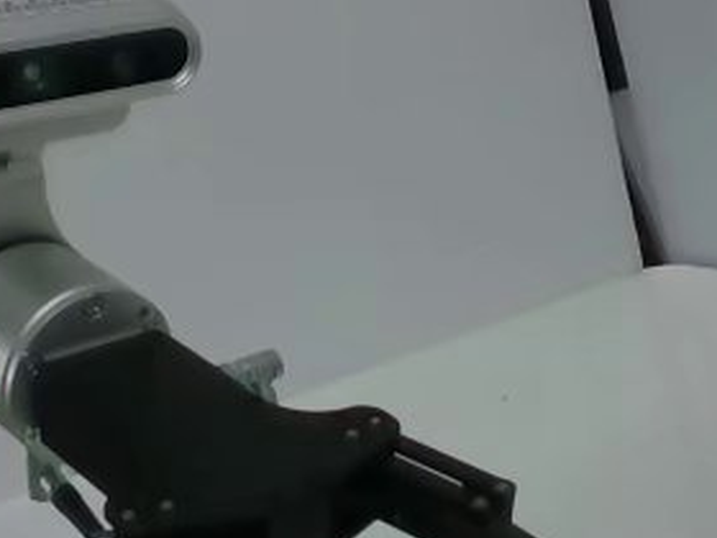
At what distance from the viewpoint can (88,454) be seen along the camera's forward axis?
0.435 metres

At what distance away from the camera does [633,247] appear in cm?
102.6

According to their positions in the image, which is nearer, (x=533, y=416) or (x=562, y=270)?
(x=533, y=416)

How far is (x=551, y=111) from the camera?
988mm

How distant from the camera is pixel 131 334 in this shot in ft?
1.550

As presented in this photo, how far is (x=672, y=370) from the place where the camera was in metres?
0.810

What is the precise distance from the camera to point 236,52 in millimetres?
896

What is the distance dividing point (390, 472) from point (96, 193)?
468 mm

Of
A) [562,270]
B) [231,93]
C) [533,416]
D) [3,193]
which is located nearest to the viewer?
[3,193]

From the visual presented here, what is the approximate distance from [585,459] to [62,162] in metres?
0.342

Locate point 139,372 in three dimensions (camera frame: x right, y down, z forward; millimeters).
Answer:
(-64, 31, 453)

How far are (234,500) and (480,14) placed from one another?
59.9 centimetres

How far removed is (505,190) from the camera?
982mm

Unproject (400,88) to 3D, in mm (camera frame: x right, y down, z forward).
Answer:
(25, -109, 943)

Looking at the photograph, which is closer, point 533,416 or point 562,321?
point 533,416

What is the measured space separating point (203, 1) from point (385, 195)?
0.163m

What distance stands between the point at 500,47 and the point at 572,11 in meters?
0.055

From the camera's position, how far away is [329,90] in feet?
3.028

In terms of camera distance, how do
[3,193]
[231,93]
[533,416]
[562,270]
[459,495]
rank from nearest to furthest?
1. [459,495]
2. [3,193]
3. [533,416]
4. [231,93]
5. [562,270]

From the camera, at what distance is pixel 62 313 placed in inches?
18.36

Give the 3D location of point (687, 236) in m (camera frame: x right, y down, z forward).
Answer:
(0.212, -0.020, 1.008)

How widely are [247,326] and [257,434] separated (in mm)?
490

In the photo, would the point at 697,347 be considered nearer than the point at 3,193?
No
